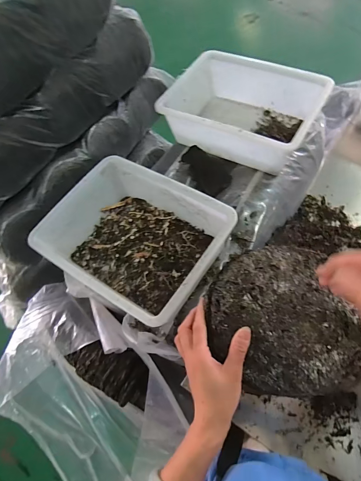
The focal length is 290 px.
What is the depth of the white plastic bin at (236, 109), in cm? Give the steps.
Endpoints: (171, 84), (309, 130)
True span ~ 36.8 cm
Apparent span = sqrt((309 - 171)**2 + (130 - 84)**2) = 145 px
Depth = focal length * true span / apparent span = 290 * 36.8 / 145 = 73.6 cm
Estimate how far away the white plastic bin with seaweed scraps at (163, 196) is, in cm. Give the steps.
Endpoints: (70, 191), (201, 279)
True span ~ 33.7 cm
Apparent span = sqrt((201 - 70)**2 + (279 - 191)**2) = 158 px
Depth = focal length * true span / apparent span = 290 * 33.7 / 158 = 61.9 cm
